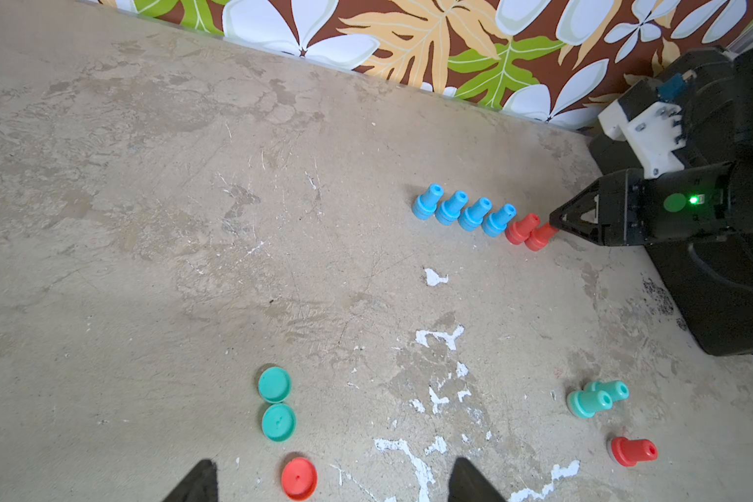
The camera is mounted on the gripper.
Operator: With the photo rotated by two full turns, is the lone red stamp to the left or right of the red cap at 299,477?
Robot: right
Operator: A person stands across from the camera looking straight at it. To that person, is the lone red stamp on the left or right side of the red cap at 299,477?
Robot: left
